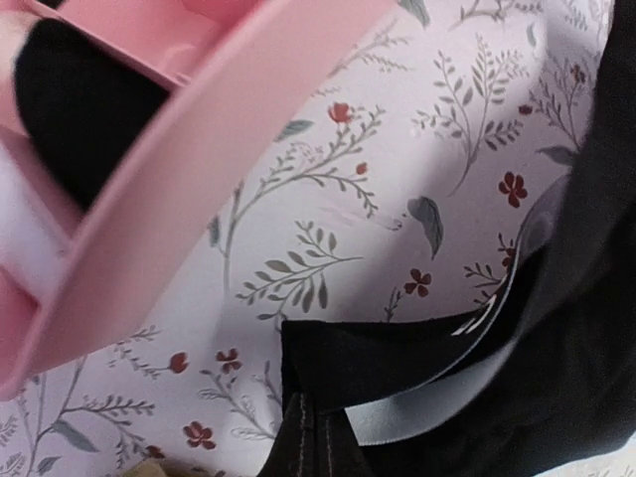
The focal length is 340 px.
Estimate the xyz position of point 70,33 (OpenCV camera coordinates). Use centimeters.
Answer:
(-10.4, -8.5, 10.0)

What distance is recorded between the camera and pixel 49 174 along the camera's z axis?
4.13 inches

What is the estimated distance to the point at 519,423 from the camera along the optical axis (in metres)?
0.12

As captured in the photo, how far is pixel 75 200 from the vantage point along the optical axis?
0.340 feet

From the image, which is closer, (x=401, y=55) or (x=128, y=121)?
(x=128, y=121)

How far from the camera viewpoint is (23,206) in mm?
103

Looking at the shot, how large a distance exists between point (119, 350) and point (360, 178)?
0.487 feet

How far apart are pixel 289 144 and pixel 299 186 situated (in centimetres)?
2.1

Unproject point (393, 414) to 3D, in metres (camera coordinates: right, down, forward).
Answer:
(0.032, 0.073, 0.122)

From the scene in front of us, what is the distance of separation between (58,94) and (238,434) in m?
0.17

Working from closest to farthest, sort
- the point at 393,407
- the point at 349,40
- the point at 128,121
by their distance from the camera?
the point at 128,121 < the point at 393,407 < the point at 349,40

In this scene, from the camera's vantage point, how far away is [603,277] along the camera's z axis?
0.419ft

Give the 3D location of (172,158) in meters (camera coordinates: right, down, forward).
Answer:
(-0.038, -0.020, 0.083)

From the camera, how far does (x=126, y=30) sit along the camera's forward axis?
0.446 feet

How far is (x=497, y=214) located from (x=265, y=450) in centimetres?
15.8

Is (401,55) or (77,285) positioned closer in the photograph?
(77,285)

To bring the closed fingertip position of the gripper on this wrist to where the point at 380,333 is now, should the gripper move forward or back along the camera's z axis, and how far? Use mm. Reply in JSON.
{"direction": "forward", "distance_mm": 41}

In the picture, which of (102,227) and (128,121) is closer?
(102,227)

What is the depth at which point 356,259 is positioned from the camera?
0.15 meters

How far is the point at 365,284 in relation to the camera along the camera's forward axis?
0.479 ft

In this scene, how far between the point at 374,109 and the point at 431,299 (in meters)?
0.09

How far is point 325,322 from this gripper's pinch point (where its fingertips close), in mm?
53

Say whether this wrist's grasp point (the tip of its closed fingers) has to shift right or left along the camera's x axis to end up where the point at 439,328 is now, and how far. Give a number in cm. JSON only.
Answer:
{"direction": "right", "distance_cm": 5.4}

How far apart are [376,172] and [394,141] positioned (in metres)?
0.02

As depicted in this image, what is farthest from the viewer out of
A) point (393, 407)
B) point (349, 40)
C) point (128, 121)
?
point (349, 40)

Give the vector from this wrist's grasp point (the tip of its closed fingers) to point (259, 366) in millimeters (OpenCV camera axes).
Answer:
(-25, 8, 50)

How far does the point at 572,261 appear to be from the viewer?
13.0cm
